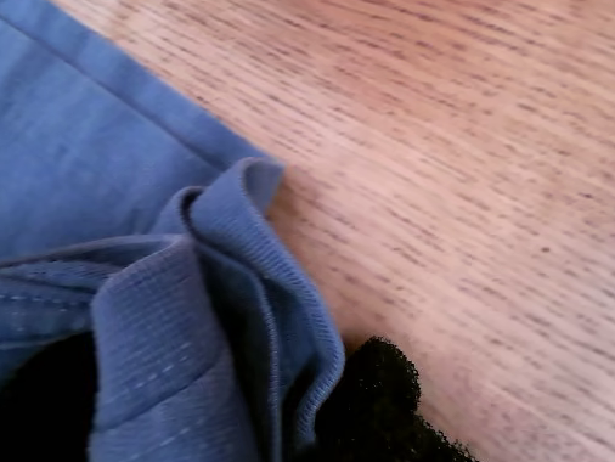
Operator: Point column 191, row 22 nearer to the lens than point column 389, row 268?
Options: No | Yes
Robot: No
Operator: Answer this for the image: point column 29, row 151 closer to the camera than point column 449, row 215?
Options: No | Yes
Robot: No
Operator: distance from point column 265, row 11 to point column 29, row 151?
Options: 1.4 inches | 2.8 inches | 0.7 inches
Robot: 2.8 inches
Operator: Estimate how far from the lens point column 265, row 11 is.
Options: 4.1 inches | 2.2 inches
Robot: 4.1 inches
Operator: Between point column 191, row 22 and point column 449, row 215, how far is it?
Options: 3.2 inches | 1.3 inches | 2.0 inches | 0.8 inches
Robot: 3.2 inches
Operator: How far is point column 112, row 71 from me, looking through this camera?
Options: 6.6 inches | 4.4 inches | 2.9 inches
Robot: 4.4 inches
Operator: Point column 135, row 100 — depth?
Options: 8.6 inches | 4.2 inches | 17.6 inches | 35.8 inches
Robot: 4.2 inches
